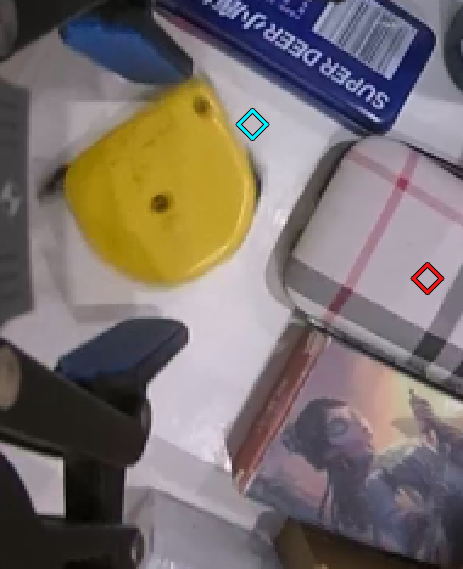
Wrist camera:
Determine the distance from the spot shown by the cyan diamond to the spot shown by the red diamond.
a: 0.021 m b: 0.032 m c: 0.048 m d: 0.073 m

d

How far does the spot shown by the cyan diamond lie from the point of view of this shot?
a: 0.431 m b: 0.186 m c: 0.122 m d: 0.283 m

b

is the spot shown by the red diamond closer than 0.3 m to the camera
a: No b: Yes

b

